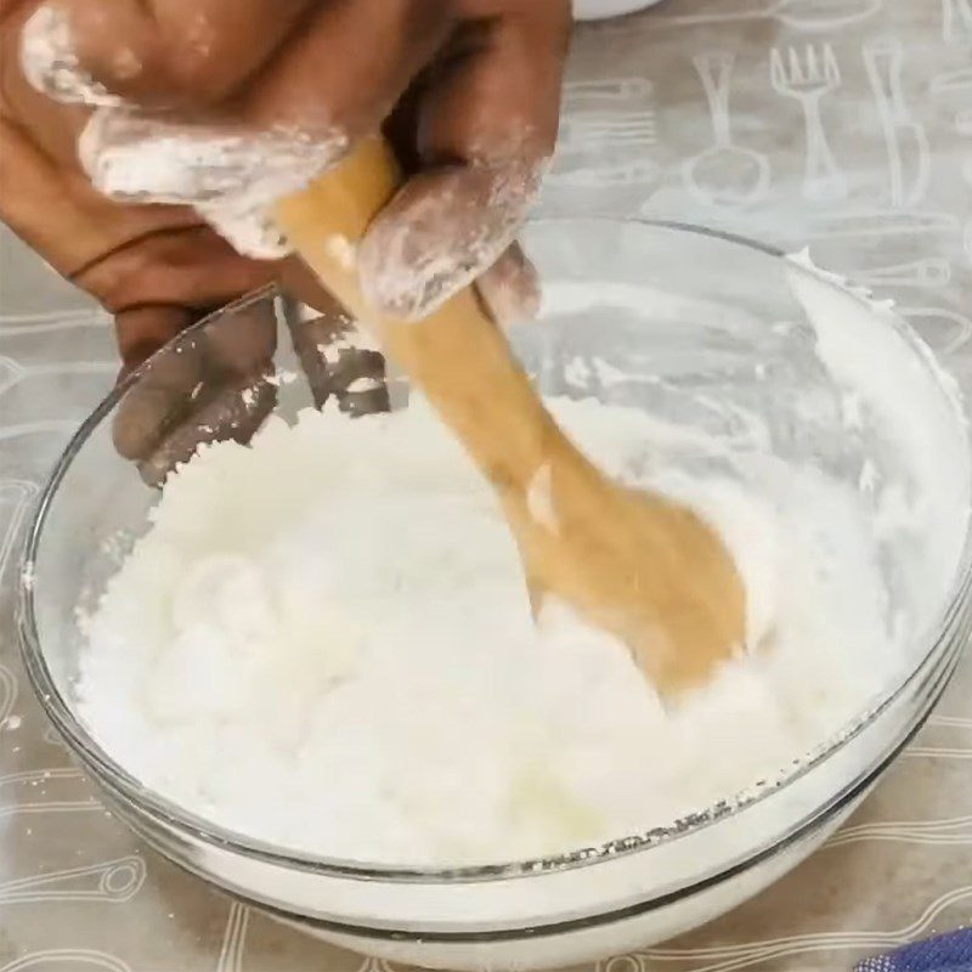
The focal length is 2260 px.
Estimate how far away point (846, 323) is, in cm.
66.7
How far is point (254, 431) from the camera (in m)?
0.718
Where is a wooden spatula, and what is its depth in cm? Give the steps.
Location: (535, 459)
Opposite edges: (311, 187), (715, 663)
Span in pixels = √((715 - 311)² + (663 - 187)²) = 624 px
Real span ≈ 17.0 cm
Depth = focal length · real span / span in pixels = 2260 · 17.0 / 624 = 61.6 cm
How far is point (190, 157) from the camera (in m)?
0.503
